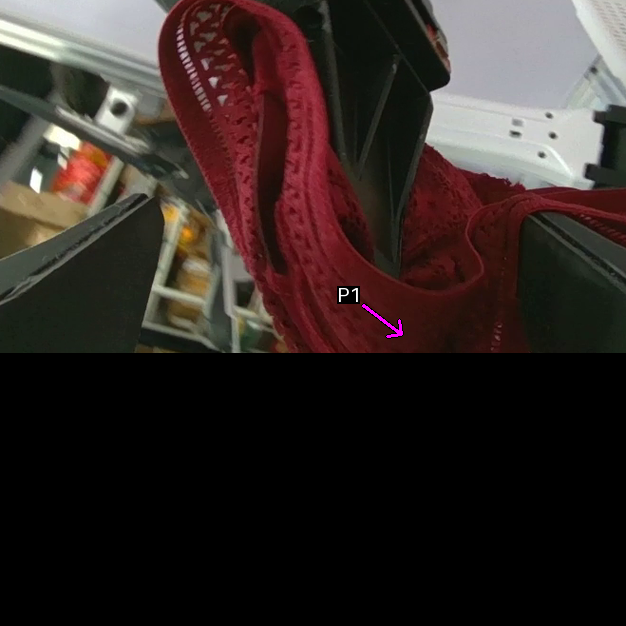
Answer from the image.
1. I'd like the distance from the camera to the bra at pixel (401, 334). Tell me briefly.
11.7 cm.
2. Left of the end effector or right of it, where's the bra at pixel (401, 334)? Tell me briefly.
Confirmed: right.
